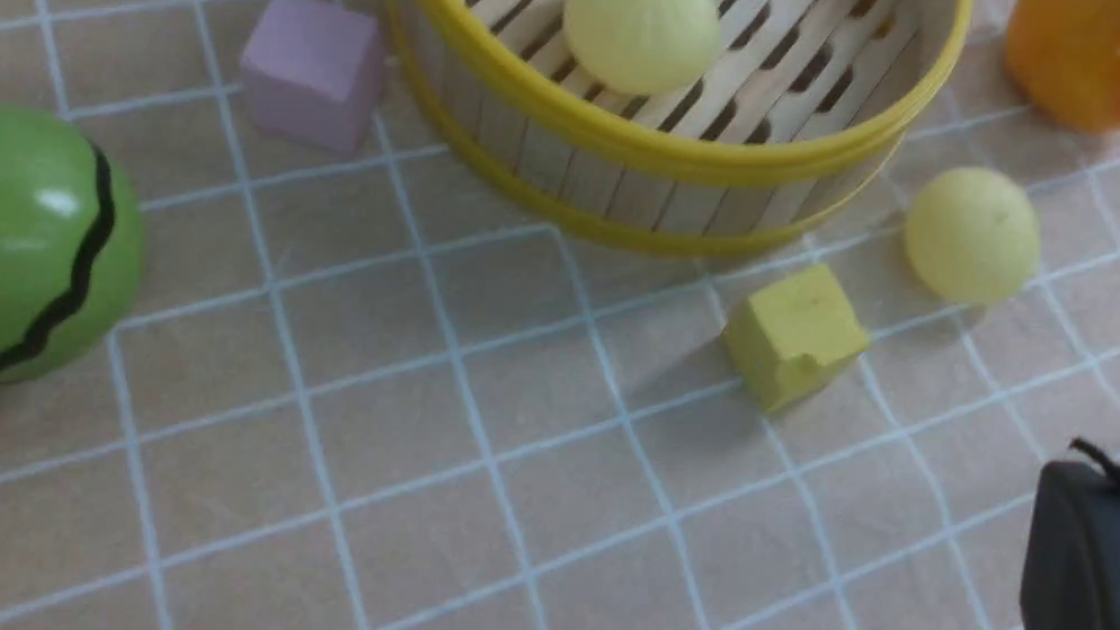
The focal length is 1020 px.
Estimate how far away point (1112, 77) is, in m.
0.429
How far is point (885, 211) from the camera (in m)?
0.427
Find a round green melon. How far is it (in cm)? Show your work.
Pixel: (49, 237)
Edges: (63, 121), (63, 366)
Apparent size = 366 - 121 = 245 px
Real size ≈ 6.7 cm
Depth = focal length * real size / apparent size = 1020 * 6.7 / 245 = 27.9 cm
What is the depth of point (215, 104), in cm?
35.5
